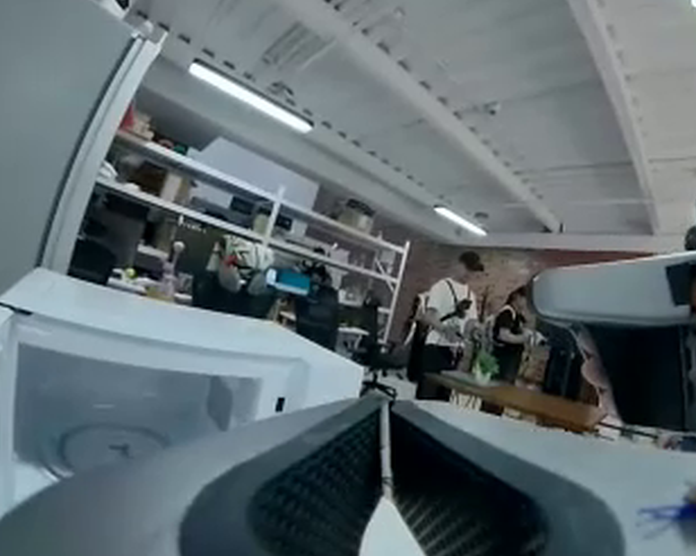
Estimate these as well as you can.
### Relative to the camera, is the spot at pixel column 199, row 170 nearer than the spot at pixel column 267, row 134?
yes

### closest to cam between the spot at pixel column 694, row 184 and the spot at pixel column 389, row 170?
The spot at pixel column 694, row 184 is closer.

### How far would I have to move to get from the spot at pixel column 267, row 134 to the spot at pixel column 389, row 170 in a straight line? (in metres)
My estimate is 1.70 m.

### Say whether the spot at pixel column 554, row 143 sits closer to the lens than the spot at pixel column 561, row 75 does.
no

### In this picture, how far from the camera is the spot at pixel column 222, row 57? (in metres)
3.02 m, roughly.

